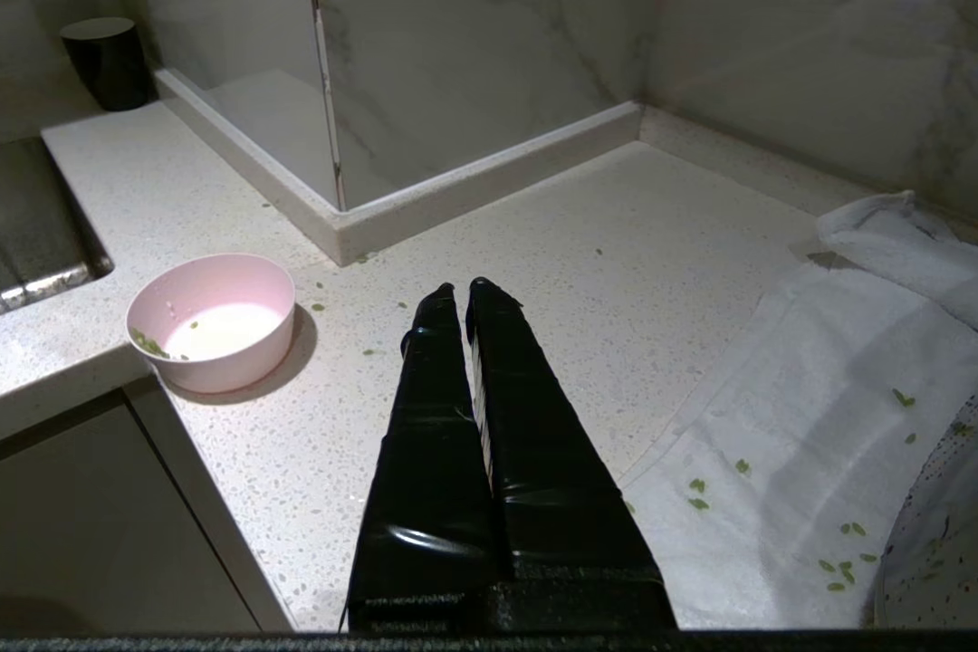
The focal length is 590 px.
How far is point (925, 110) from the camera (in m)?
0.488
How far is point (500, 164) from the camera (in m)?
0.582
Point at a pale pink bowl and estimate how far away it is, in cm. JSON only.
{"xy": [224, 295], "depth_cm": 48.0}
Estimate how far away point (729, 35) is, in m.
0.585
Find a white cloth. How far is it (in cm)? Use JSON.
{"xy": [795, 413], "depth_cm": 39.0}
